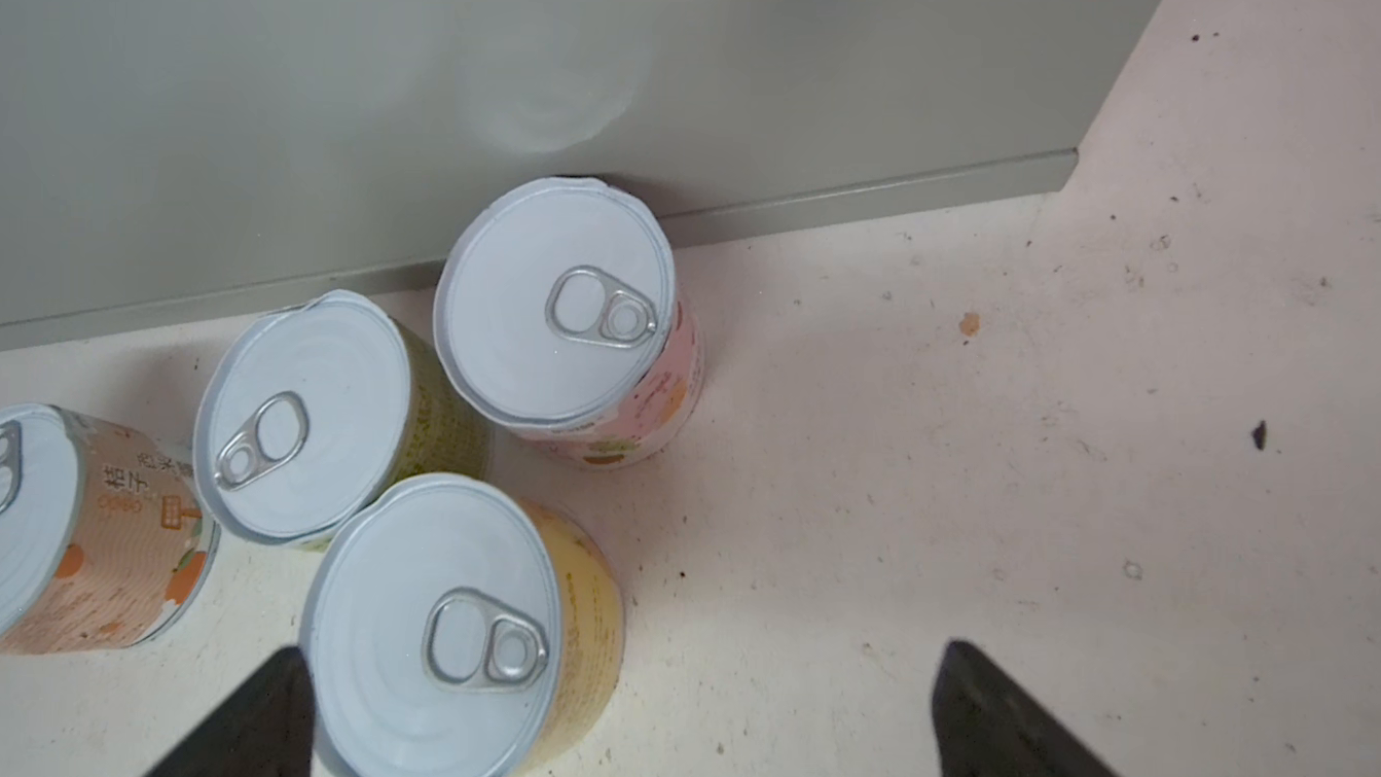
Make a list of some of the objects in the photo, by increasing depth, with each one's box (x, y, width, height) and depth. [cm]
tin can: [434, 178, 270, 289], 20.3 cm
tin can: [193, 290, 299, 261], 21.3 cm

